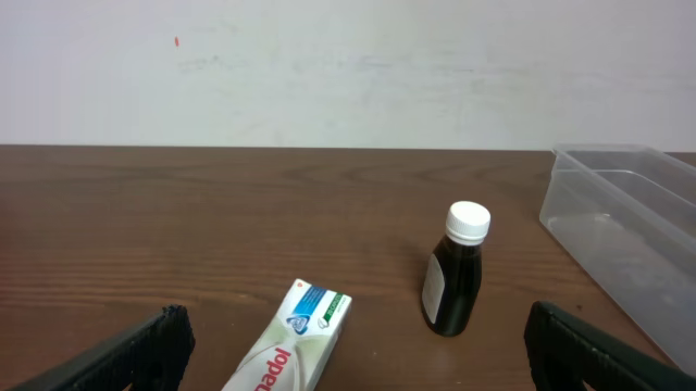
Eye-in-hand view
> Is the strip of image to the left of the container @ column 617, row 216 narrower than the strip to its right?
A) no B) yes
A
> Would you need to subtract from the container @ column 617, row 216's x-coordinate to reach the centre's x?
A) no B) yes
B
